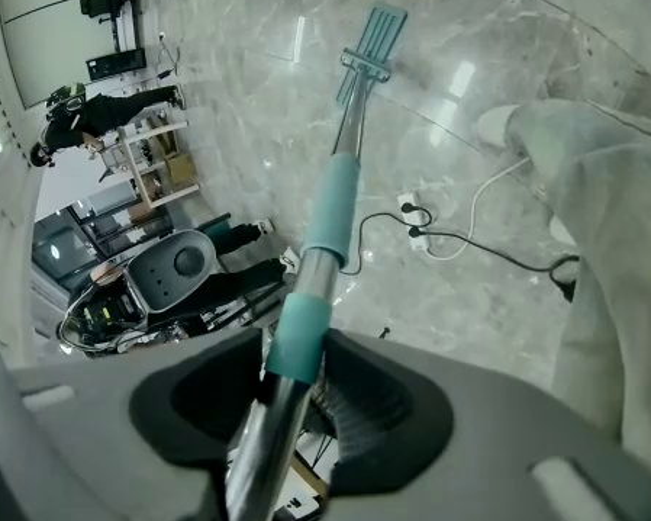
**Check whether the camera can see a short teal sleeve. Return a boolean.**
True

